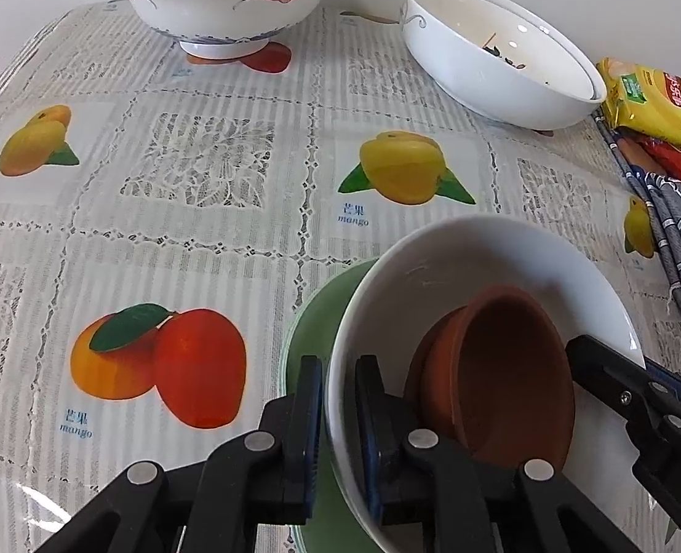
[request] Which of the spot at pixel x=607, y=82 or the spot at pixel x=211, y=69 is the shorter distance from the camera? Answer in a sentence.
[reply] The spot at pixel x=211, y=69 is closer to the camera.
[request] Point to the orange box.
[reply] The camera can't see the orange box from here.
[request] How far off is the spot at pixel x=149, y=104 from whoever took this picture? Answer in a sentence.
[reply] That's 21.0 centimetres.
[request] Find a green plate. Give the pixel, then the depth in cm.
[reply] x=315, y=330, 12.5 centimetres
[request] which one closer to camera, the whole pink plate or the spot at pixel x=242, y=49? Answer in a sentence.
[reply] No whole pink plate in view, so I can't say.
